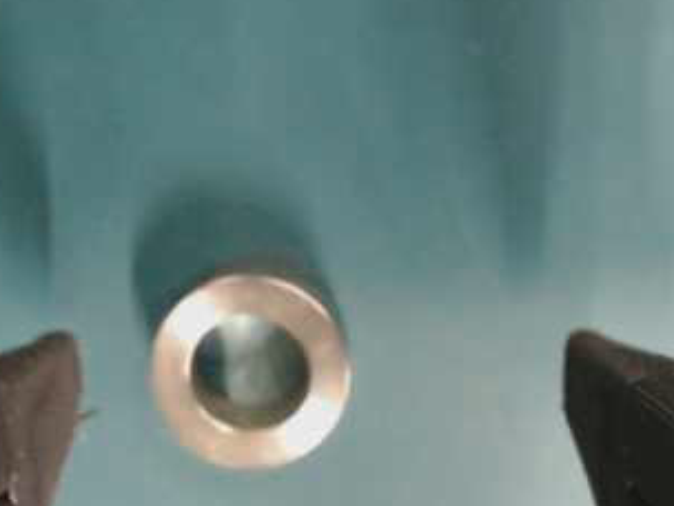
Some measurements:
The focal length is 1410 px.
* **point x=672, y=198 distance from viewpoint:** 20 cm
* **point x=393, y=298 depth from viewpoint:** 20 cm
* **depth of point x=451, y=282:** 20 cm
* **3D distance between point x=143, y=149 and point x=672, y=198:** 8 cm
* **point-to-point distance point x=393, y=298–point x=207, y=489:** 4 cm
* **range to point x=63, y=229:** 20 cm
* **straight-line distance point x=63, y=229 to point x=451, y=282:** 6 cm
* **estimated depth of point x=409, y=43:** 20 cm
